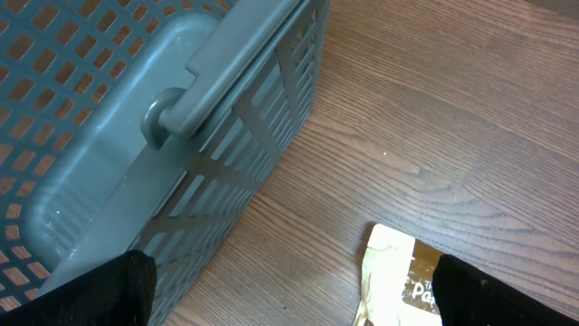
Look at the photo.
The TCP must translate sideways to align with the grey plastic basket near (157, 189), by 1.6 in to the left.
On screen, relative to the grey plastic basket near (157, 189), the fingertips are lower.
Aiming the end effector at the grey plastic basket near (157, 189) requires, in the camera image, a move up.
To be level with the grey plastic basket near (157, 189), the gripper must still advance 0.4 in.
